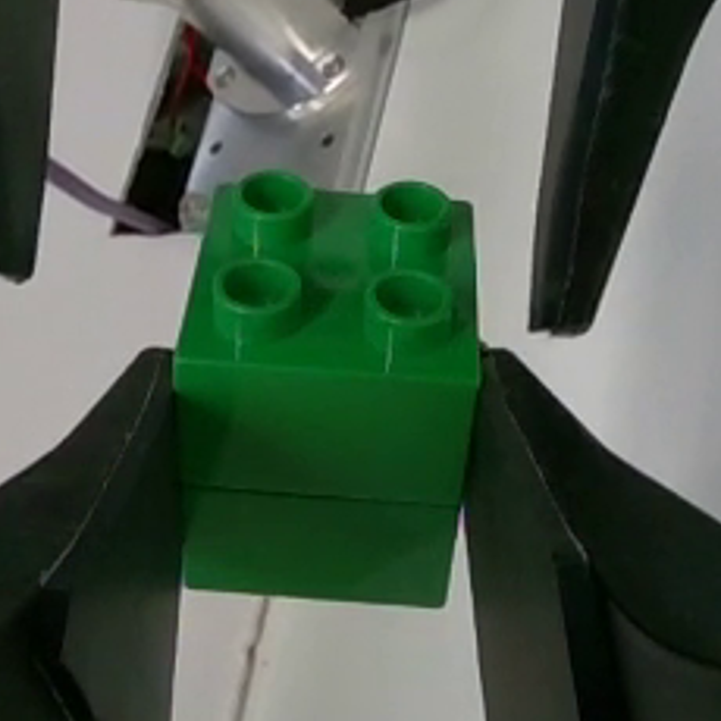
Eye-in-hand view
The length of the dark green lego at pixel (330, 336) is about 1.9 in.
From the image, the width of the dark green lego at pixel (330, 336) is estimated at 1.2 in.
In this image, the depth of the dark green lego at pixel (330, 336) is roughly 5.1 in.
